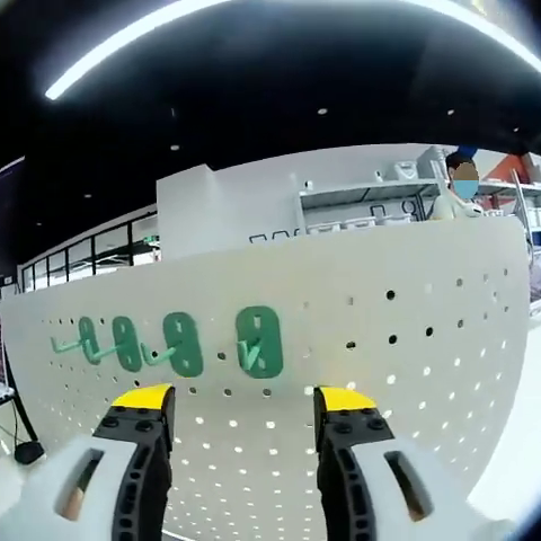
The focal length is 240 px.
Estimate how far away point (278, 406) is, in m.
0.132
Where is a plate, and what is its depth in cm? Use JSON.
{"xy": [408, 348], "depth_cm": 11.0}
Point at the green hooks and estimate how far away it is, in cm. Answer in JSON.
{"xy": [259, 340], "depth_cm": 13.5}
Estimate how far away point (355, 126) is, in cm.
204.2
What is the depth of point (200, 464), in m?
0.150
